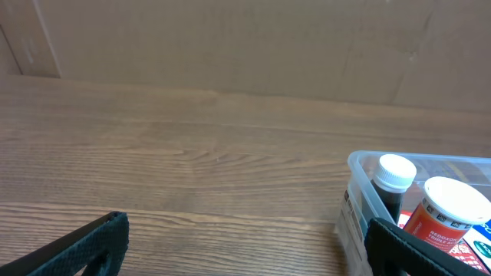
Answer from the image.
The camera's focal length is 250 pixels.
> Is the target, the white round cap at (x=394, y=176), left or right of where the fingers are?
A) right
B) left
A) right
> Relative to where the hand is now, is the container at (x=468, y=169) left or right?
A) left
B) right
B) right
> Along the tool's pointing axis, how far past the tip is the white round cap at (x=394, y=176)?
A) 9.8 cm
B) 6.9 cm
C) 14.0 cm
D) 4.8 cm
A) 9.8 cm
